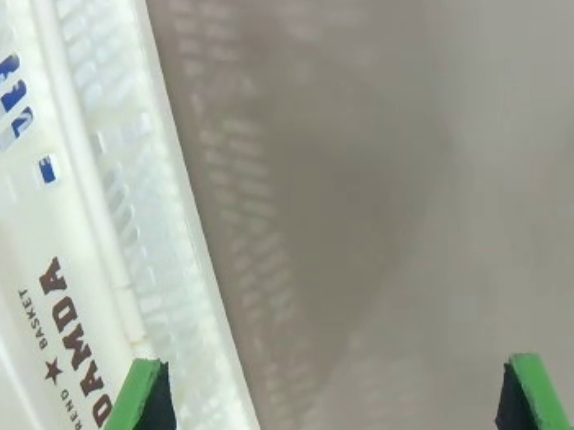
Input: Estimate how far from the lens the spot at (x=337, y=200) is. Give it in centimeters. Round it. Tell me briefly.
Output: The spot at (x=337, y=200) sits about 31 centimeters away.
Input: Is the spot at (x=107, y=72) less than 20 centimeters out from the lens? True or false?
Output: false
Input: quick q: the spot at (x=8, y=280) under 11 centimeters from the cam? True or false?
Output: false
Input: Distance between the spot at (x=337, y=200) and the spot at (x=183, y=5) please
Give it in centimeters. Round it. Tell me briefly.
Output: Just about 13 centimeters.
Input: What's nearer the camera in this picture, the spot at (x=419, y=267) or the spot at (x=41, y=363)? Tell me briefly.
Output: The closer one is the spot at (x=41, y=363).
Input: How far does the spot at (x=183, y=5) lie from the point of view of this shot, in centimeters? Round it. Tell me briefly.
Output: About 29 centimeters.
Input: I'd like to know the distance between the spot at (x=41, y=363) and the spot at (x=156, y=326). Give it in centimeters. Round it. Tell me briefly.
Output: The distance is about 8 centimeters.
